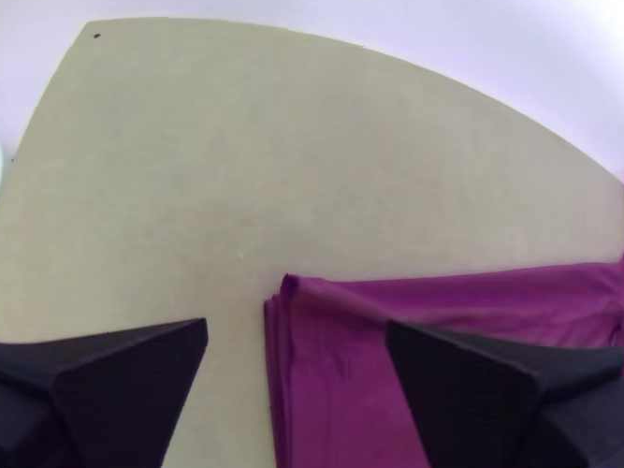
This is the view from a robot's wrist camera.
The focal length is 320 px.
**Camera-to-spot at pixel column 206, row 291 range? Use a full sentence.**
The depth of the spot at pixel column 206, row 291 is 17.6 cm.

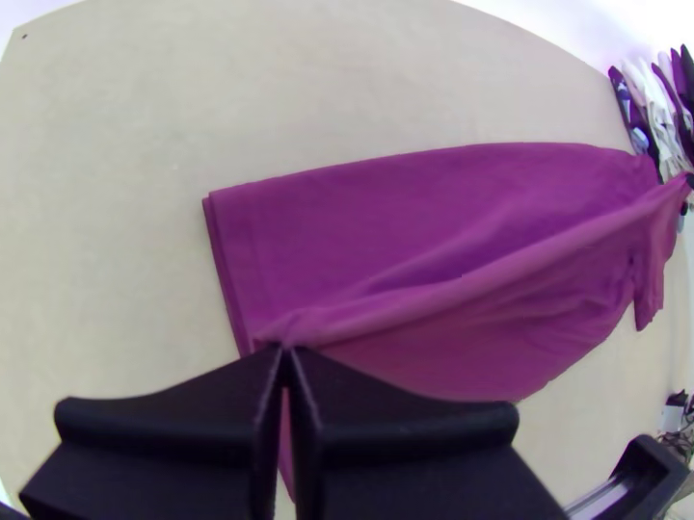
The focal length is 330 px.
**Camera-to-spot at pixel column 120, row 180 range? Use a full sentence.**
The depth of the spot at pixel column 120, row 180 is 16.3 cm.

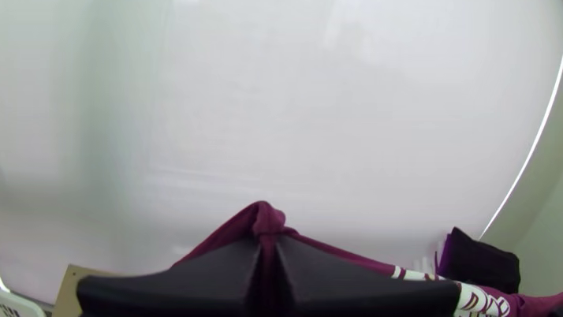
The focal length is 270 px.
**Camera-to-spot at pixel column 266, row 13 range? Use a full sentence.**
The depth of the spot at pixel column 266, row 13 is 37.7 cm.

